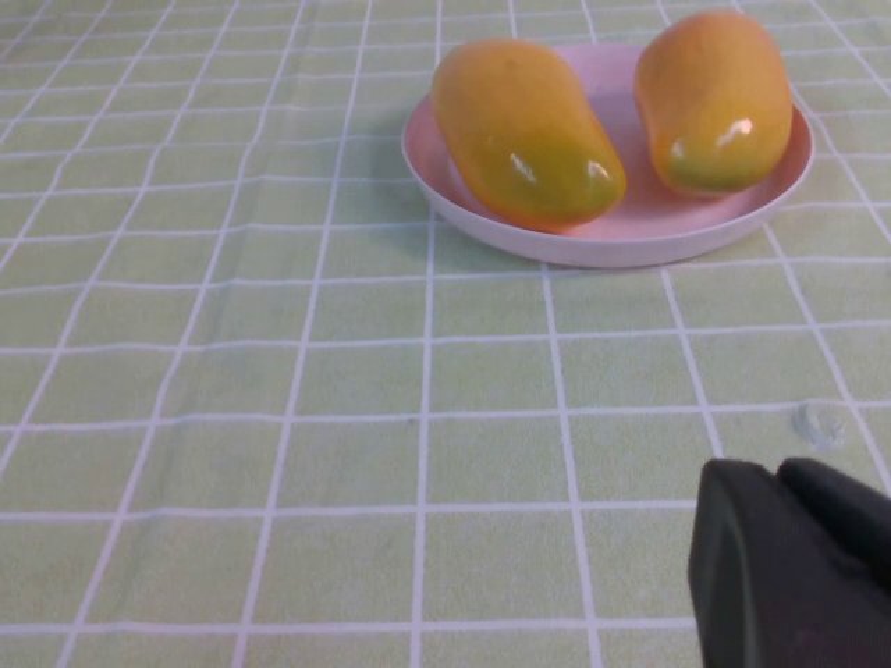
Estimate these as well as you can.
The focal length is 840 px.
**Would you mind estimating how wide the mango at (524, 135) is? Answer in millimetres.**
Somewhere near 63 millimetres.

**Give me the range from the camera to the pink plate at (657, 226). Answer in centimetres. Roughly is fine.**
It's about 37 centimetres away.

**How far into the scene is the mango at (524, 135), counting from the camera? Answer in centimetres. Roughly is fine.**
34 centimetres.

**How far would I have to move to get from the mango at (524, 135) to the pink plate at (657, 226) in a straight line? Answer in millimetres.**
I'd say 75 millimetres.

